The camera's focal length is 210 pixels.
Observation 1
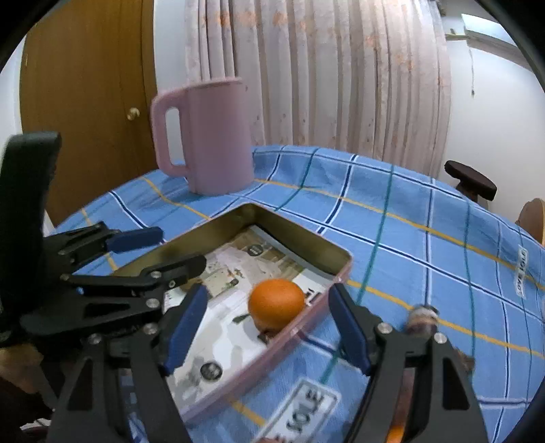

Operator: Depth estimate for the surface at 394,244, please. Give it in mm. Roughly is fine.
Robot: 244
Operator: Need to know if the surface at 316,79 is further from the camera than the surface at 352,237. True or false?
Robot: true
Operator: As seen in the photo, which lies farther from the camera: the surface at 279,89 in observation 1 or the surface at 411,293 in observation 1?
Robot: surface at 279,89 in observation 1
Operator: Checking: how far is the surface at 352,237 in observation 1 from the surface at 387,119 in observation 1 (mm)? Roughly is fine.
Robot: 1422
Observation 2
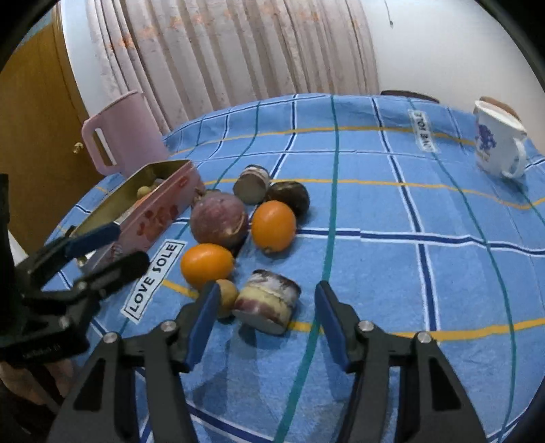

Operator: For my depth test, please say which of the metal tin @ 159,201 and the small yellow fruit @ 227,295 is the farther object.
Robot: metal tin
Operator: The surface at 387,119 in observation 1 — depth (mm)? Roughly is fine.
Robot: 1148
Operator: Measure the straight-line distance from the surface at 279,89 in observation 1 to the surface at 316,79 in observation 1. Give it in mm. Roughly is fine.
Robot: 283
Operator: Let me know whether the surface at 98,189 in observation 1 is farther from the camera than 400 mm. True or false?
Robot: true
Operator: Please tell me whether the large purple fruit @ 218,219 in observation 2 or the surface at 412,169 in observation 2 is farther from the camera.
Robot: surface at 412,169 in observation 2
